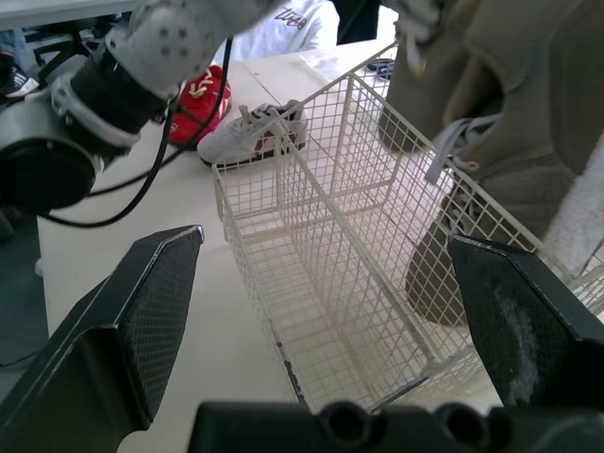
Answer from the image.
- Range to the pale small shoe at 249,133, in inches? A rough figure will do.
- 19 inches
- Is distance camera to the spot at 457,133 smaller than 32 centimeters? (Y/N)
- Y
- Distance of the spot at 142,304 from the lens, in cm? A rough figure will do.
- 6 centimeters
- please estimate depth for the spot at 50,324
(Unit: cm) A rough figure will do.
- 33 centimeters
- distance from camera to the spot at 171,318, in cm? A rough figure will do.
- 8 centimeters
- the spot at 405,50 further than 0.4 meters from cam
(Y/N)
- N
